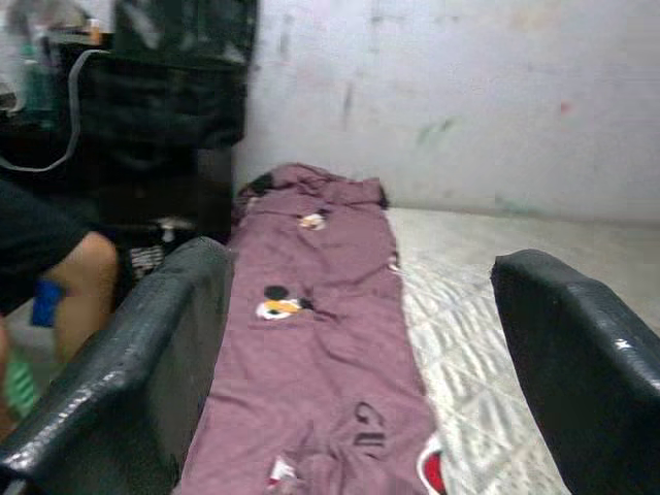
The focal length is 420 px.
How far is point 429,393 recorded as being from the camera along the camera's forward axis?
2.233ft

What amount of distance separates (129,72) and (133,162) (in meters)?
0.219

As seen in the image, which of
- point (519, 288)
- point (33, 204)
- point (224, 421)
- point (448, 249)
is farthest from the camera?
point (448, 249)

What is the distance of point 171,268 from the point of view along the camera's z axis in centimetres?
7.7

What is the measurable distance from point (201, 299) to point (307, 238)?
106.6cm

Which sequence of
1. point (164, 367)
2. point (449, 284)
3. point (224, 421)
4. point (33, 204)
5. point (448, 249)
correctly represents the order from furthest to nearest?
point (448, 249)
point (449, 284)
point (33, 204)
point (224, 421)
point (164, 367)

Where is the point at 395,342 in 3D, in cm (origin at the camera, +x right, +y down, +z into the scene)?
(11.3, 17.8, 75.0)

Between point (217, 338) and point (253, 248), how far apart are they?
100.7cm

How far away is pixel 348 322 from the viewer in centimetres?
79.6

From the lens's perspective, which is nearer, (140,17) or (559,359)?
(559,359)

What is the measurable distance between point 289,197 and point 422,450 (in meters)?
0.969

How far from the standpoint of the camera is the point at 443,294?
0.978 metres

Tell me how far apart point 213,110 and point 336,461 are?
897 millimetres

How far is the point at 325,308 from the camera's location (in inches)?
32.71

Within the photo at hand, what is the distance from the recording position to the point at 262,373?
673 millimetres

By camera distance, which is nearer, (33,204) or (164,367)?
(164,367)

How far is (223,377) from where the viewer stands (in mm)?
654

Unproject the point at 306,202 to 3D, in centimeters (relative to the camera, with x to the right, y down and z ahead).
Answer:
(-8.3, -13.3, 135.7)

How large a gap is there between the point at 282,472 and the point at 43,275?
70.0 cm

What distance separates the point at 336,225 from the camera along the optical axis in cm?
123.4

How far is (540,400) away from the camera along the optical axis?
0.082 m

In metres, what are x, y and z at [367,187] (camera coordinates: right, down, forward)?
(0.121, -0.193, 1.432)

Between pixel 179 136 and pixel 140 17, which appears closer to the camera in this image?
pixel 179 136
